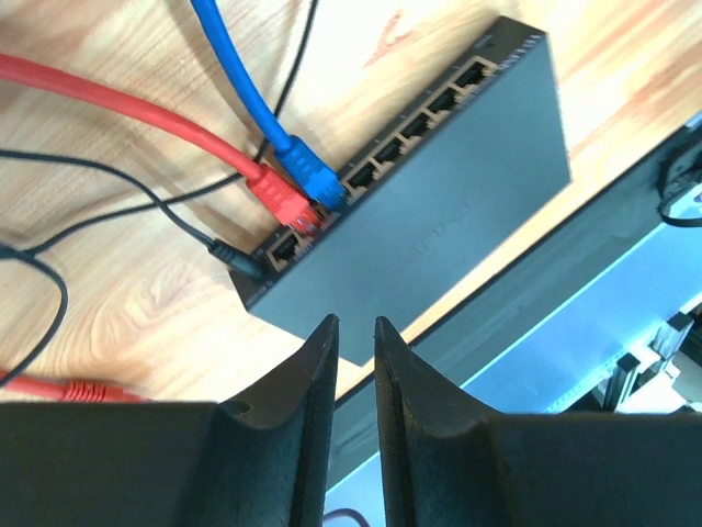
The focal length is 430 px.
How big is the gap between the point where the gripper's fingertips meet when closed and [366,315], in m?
0.069

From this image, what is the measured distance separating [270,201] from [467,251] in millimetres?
115

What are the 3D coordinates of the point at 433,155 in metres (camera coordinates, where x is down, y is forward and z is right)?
(-0.044, 0.170, 0.030)

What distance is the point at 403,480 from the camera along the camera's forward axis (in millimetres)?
64

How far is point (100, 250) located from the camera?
0.153 metres

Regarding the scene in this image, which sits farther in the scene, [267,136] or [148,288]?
[148,288]

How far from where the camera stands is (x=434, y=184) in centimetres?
18.1

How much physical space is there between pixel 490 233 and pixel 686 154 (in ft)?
0.723

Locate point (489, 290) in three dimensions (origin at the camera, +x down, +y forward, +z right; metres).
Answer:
(0.018, 0.322, 0.099)

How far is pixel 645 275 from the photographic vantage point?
483mm

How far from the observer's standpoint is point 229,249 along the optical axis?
0.161 m

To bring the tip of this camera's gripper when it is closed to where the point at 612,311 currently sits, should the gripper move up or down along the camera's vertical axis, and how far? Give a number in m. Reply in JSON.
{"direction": "down", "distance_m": 0.033}

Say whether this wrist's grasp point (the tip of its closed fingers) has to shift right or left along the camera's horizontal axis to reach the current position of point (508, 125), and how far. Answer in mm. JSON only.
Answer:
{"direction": "right", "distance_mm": 64}

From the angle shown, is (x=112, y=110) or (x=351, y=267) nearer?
(x=112, y=110)

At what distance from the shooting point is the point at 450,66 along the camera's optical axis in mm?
176

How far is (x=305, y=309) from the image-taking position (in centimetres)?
19.1

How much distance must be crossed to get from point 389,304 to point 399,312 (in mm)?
12

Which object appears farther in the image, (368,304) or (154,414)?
(368,304)

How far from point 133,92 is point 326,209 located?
7.6cm

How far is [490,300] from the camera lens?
13.07 inches

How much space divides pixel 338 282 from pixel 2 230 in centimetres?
12.0

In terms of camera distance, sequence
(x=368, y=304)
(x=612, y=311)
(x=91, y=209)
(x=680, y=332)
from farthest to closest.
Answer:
(x=680, y=332), (x=612, y=311), (x=368, y=304), (x=91, y=209)

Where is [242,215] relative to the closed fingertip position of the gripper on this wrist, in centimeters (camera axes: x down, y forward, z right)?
(-4.1, 2.5, -4.6)

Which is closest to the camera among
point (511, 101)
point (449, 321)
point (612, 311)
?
point (511, 101)

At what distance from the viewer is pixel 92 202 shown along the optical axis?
141 millimetres

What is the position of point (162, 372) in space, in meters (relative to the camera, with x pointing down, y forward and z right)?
(0.052, 0.208, -0.096)

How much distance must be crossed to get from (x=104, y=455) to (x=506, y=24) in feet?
0.637
